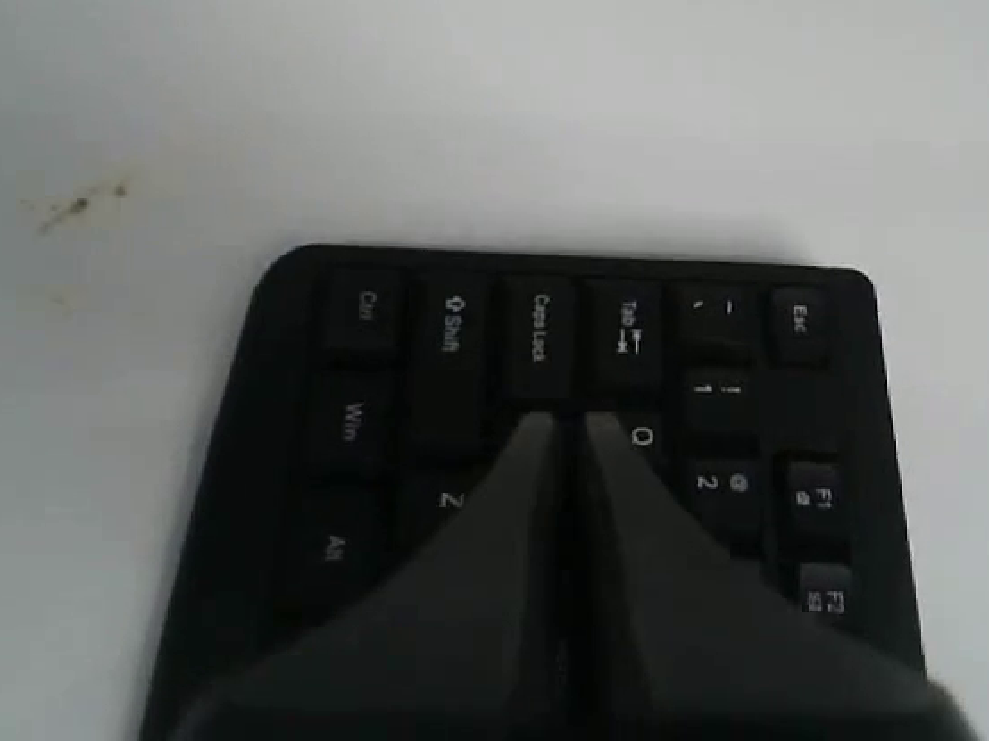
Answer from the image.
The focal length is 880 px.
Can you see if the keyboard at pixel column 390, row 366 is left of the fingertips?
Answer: yep
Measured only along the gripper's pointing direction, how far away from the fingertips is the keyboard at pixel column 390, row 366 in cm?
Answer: approximately 6.6 cm
